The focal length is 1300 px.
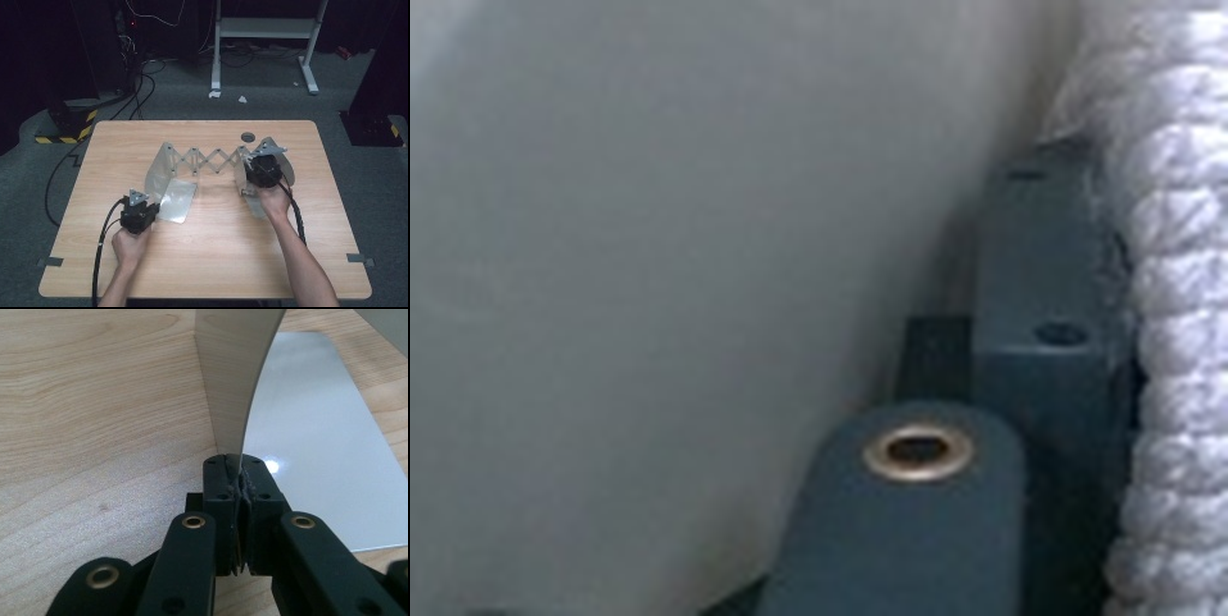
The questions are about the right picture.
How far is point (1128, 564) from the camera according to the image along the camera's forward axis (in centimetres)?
8.1

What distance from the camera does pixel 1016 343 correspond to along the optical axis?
78 mm

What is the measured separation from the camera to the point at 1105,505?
0.264 feet

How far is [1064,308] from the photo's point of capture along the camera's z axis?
0.08 metres

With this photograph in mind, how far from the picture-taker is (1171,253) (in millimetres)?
83

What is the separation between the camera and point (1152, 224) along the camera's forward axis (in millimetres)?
84

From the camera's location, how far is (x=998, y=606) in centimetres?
6.2

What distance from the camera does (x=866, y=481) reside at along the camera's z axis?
0.235 feet

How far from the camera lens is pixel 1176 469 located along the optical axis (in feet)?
0.26

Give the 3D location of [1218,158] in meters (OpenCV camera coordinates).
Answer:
(0.027, -0.010, 0.084)
